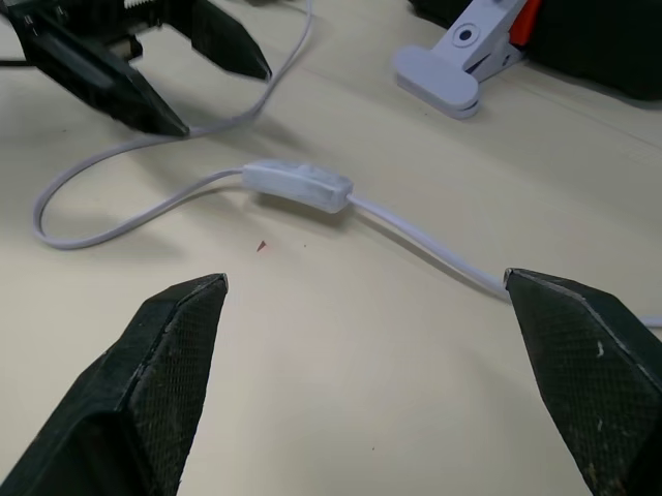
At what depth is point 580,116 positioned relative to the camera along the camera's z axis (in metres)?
0.29

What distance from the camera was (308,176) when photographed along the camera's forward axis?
0.694 feet

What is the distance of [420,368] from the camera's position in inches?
6.72

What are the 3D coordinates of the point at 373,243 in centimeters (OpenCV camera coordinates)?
(2.6, -0.2, 21.8)

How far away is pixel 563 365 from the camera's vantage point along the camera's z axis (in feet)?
0.25

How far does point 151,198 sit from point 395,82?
20.2 cm

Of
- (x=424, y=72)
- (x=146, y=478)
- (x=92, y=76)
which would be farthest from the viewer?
(x=424, y=72)

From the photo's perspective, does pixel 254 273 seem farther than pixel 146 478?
Yes

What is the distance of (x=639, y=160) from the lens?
263mm

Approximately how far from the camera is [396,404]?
0.16 m

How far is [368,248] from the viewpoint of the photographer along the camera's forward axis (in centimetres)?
21.6

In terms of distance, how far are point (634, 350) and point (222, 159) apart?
0.24m

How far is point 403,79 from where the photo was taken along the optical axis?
307 mm

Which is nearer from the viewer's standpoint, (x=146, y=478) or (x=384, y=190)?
(x=146, y=478)

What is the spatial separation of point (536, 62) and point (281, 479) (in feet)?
1.17

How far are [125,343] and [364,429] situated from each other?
0.362 feet

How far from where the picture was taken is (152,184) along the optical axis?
9.67 inches

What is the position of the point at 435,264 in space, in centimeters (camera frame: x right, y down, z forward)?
(5.7, 0.8, 20.9)

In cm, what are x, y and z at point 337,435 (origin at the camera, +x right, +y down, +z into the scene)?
(0.4, 6.8, 14.8)

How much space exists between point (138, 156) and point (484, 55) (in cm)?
25.6

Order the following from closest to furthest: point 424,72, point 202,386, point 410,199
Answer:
point 202,386
point 410,199
point 424,72

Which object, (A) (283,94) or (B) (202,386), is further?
(A) (283,94)

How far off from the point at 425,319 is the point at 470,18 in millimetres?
237
